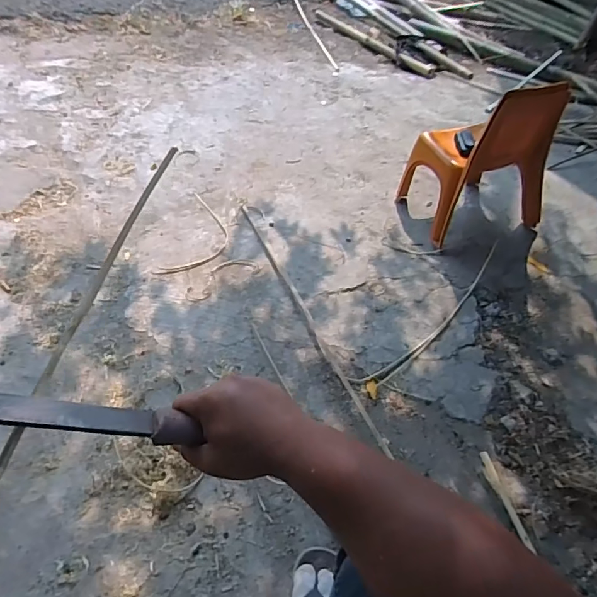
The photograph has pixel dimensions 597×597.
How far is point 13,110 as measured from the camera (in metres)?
1.919

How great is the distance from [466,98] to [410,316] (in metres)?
1.802

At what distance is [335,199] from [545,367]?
2.764ft

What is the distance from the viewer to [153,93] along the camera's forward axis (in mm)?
2162

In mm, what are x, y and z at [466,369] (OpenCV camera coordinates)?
(403, 170, 1106)

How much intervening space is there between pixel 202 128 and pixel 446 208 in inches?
42.10

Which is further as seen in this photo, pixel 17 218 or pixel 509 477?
pixel 17 218

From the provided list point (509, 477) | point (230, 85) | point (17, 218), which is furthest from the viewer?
point (230, 85)

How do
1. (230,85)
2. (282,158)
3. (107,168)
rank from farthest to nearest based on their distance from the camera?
1. (230,85)
2. (282,158)
3. (107,168)

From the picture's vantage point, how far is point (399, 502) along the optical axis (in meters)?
0.339

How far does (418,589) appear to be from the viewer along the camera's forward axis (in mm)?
316

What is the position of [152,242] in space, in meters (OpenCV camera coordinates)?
(-0.426, -0.162, 1.353)

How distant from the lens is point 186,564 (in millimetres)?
763

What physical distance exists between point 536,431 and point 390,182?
1.015 metres

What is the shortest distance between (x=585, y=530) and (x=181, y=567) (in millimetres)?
768

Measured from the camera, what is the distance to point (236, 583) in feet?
2.466

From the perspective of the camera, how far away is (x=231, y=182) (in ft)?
5.341

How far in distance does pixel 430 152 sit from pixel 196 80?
138.7 centimetres

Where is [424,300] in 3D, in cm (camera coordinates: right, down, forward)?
(34.2, 0.5, 125.8)

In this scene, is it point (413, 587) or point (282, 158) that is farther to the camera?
point (282, 158)

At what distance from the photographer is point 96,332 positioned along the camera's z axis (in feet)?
3.593

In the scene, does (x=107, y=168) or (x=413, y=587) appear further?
(x=107, y=168)

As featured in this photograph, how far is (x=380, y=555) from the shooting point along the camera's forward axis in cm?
33.0
